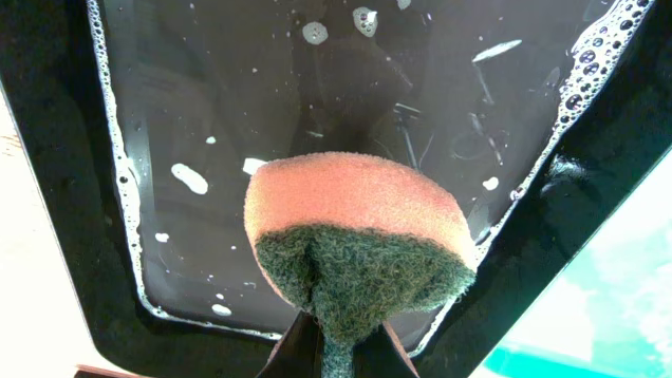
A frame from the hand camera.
The sudsy black rectangular tray near (x=61, y=210) appears at a camera distance of 0.13 m.
Relative to the camera, the spot at pixel (x=147, y=178) sits at a depth of 0.15 m.
The spot at pixel (x=103, y=299) is farther from the camera than the spot at pixel (x=254, y=58) by 0.05 m.
The scene depth at the spot at pixel (x=406, y=62) is 0.12 m.
The image puts the spot at pixel (x=554, y=97) at a depth of 0.12 m.
From the spot at pixel (x=103, y=299) to the spot at pixel (x=77, y=129) it is 0.09 m.
